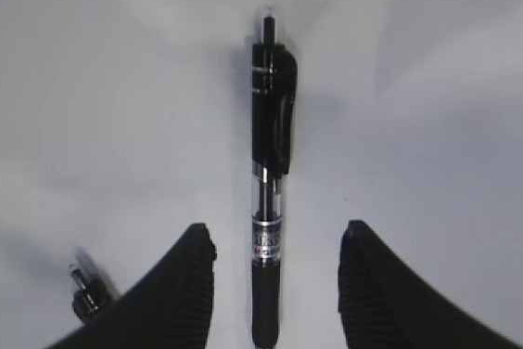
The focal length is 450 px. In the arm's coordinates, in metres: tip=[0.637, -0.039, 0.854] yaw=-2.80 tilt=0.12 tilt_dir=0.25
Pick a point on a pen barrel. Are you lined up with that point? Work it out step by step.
Pen barrel: at (266, 275)
Where the gripper would land: (286, 154)
Error right in the picture ≈ -0.007 m
Error up in the picture ≈ -0.050 m
Picture right, in the arm's axes = (cos(yaw), sin(yaw)) = (cos(-2.80), sin(-2.80)) = (-0.942, -0.335)
Picture up, in the arm's axes = (-sin(yaw), cos(yaw)) = (0.335, -0.942)
Move = error right * picture right + error up * picture up = -0.007 * (-0.942, -0.335) + (-0.050) * (0.335, -0.942) = (-0.010, 0.049) m
New position = tip + move = (0.637, -0.039) + (-0.010, 0.049) = (0.627, 0.010) m
Length of the move = sqrt((-0.010)^2 + 0.049^2) = 0.050 m
Lined up (within 0.02 m)? 0.050 >= 0.02, so no
